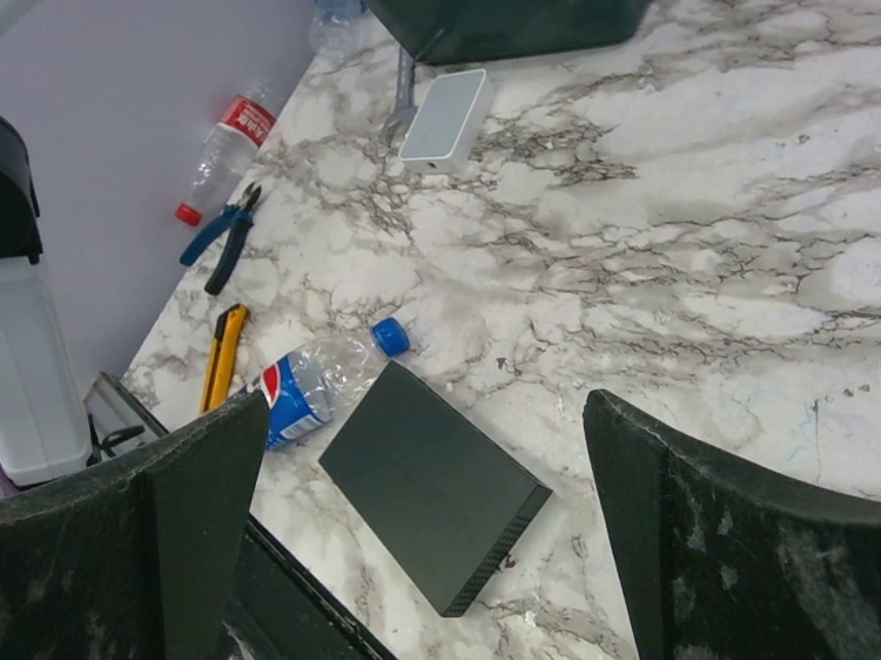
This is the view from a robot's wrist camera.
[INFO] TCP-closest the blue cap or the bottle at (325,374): the blue cap
